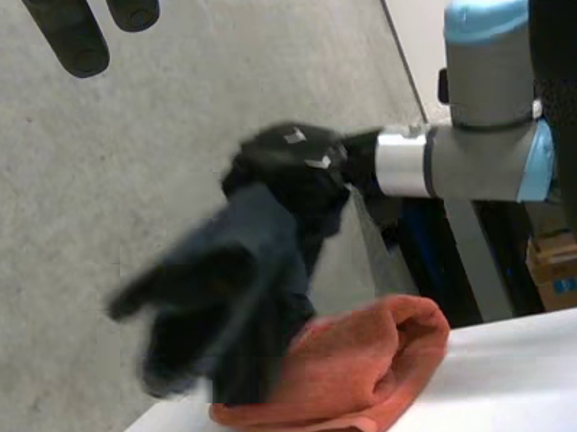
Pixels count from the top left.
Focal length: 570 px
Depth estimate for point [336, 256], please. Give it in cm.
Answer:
155.3 cm
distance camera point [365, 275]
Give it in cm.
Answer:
168.1 cm
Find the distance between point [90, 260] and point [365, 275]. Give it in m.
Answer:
0.980 m
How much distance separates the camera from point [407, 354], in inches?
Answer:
25.2 in
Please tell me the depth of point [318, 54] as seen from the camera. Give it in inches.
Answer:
71.6 in
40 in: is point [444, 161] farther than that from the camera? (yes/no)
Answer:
No
